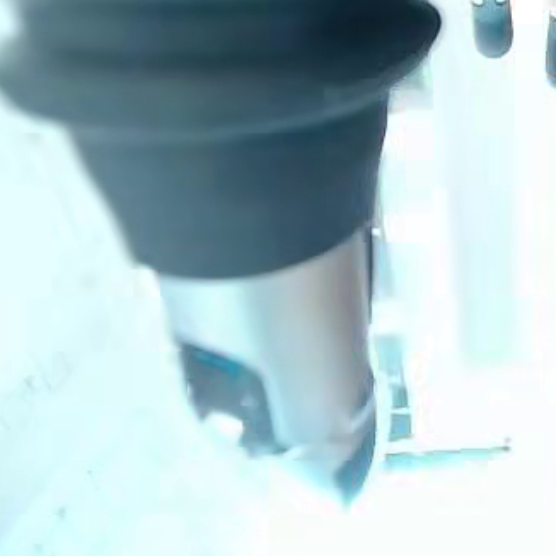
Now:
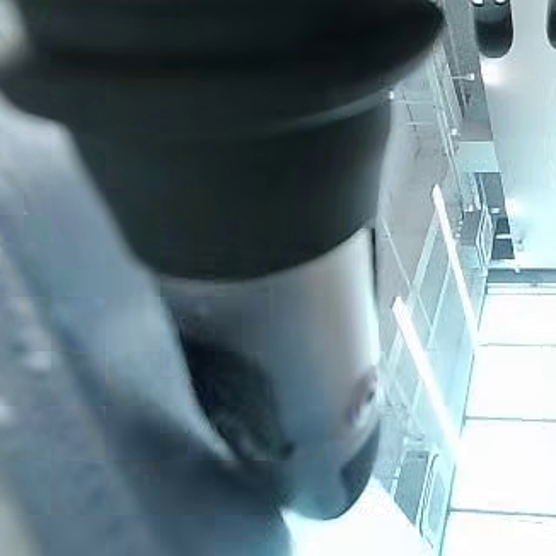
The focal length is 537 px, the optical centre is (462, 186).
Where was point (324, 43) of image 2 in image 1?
on the gripper
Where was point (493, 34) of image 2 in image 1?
on the gripper
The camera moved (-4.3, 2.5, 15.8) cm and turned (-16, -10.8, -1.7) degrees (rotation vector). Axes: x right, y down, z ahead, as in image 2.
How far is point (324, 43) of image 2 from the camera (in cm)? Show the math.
Same point in image 1: it moves with the camera, so can't triangulate
Estimated depth ~ 5.9 cm
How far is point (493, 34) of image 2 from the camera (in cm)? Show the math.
Same point in image 1: it moves with the camera, so can't triangulate
Estimated depth ~ 19.5 cm
